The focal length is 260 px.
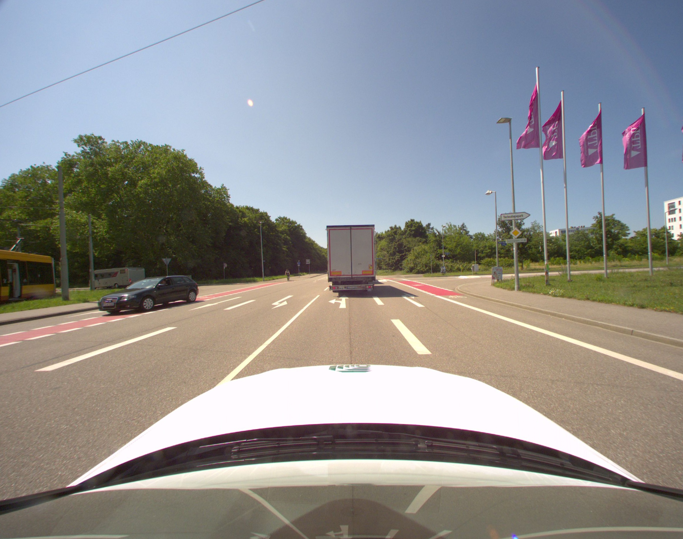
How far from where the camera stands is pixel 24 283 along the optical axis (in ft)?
53.7

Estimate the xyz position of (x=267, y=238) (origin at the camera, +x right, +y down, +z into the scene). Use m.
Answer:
(-18.12, -6.75, 58.87)

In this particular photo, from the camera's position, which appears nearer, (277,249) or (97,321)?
(97,321)

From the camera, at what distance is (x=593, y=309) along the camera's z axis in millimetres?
7669

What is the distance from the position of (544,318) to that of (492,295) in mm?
4408

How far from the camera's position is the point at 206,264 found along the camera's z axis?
139 ft

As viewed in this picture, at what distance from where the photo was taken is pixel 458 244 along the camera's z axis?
145ft

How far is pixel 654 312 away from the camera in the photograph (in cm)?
684

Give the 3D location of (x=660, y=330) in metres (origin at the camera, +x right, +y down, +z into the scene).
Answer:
(6.61, 1.30, 5.38)

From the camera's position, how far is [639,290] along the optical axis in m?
10.6

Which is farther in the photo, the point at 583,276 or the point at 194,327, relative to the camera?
the point at 583,276

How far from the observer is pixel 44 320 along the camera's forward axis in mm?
9915

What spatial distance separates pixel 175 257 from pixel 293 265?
137 feet

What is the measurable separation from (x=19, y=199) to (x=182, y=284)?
202ft

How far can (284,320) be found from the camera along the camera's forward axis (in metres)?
7.54

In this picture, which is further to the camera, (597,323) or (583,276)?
(583,276)

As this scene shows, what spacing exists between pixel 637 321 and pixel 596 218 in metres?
38.7

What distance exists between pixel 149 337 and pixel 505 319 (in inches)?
353

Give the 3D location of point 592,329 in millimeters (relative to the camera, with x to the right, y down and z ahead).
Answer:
(5728, 1406, 5945)

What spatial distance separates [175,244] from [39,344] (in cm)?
3799

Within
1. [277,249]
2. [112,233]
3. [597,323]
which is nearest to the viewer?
[597,323]

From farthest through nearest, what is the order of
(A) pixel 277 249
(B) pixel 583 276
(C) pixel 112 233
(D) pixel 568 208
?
(A) pixel 277 249 → (C) pixel 112 233 → (B) pixel 583 276 → (D) pixel 568 208

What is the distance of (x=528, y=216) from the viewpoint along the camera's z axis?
500 inches
